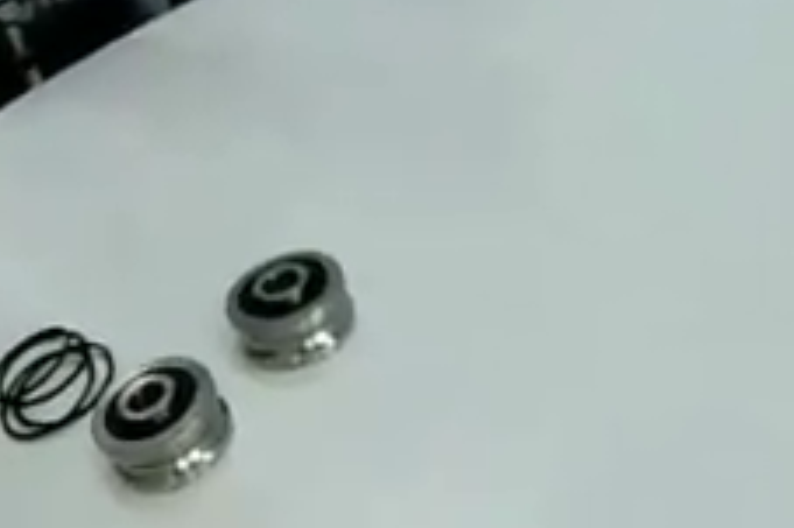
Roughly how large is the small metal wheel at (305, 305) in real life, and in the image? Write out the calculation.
Real size ~ 3.8 cm
Opposite edges: (235, 329), (348, 291)
Size in pixels = sqrt((348 - 235)**2 + (329 - 291)**2) = 119 px
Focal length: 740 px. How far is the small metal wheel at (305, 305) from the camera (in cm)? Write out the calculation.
Distance = focal length * real size / size in pixels = 740 * 3.8 / 119 = 23.6 cm
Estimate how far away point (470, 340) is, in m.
0.228
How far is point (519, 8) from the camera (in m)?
0.471
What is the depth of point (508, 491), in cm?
17.9
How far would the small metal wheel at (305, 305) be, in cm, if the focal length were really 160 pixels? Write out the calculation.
Distance = focal length * real size / size in pixels = 160 * 3.8 / 119 = 5.1 cm
